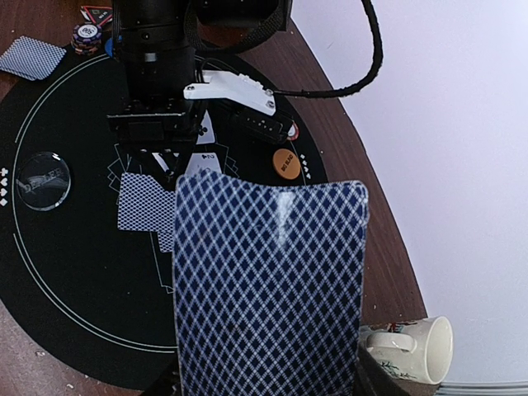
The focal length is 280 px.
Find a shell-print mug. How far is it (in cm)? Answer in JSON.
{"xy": [413, 351], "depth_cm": 26.7}
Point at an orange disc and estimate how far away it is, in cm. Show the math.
Position in the image: (286, 164)
Edge pixels: (275, 152), (298, 175)
Apparent size = √((298 - 275)² + (175 - 152)²) = 33 px
Physical size ≈ 4.7 cm
Distance from the camera = focal length × physical size / apparent size = 280 × 4.7 / 33 = 39.9 cm
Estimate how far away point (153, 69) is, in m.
0.175
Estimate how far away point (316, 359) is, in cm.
6.6
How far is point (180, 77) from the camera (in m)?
0.190
